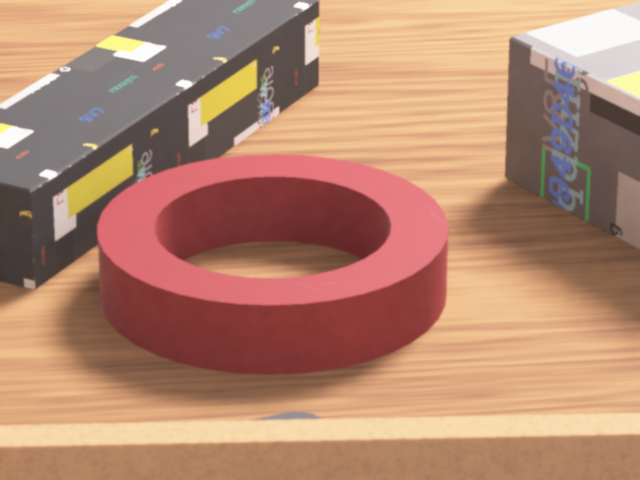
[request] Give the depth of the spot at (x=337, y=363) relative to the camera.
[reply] 0.840m.
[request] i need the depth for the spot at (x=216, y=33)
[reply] 0.996m.
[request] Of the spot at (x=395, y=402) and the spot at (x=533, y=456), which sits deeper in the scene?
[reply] The spot at (x=395, y=402).
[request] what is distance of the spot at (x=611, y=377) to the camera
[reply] 0.836m.
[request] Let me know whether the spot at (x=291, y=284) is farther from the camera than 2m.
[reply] No.
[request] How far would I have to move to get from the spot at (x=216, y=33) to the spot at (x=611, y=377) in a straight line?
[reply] 0.235m.
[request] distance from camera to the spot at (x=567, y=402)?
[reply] 0.822m.
